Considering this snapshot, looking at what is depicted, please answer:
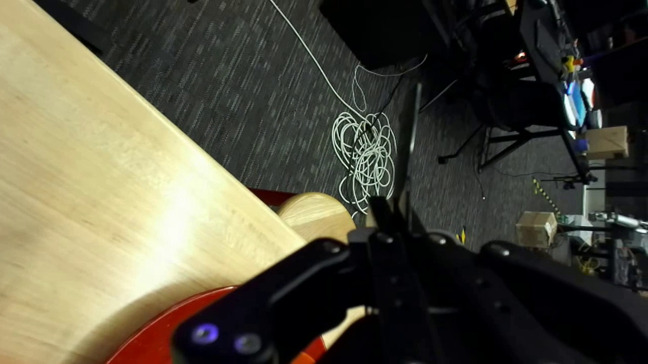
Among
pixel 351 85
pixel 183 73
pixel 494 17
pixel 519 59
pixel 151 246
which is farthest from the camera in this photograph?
pixel 494 17

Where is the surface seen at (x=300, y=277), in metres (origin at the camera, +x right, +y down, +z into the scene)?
(-0.007, 0.027, 0.103)

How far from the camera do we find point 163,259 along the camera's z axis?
0.292 metres

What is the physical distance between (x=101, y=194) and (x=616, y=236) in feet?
16.835

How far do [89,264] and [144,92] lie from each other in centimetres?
116.6

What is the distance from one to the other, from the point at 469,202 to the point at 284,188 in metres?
2.136

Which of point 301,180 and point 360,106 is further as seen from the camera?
point 360,106

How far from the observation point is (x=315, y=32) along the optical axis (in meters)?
1.942

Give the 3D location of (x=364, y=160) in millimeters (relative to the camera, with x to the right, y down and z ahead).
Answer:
(239, -131, 2196)

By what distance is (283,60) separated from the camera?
1.758 m

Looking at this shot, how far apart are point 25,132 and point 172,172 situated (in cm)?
9.6

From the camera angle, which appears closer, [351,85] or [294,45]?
[294,45]

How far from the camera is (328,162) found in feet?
6.421

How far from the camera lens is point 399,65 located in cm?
253.9

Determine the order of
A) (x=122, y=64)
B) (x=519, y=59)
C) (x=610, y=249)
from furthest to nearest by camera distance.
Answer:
(x=610, y=249) > (x=519, y=59) > (x=122, y=64)

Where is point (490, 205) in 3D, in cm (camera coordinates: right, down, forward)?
(163.1, 22.6, 364.1)

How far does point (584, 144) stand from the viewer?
2569mm

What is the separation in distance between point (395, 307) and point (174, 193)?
0.255m

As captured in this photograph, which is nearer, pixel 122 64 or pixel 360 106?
pixel 122 64

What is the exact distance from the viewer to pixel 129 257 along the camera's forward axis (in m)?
0.274

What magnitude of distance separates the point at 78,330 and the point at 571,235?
528.0 cm

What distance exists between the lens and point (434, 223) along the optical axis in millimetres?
2815

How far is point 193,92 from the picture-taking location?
1404mm
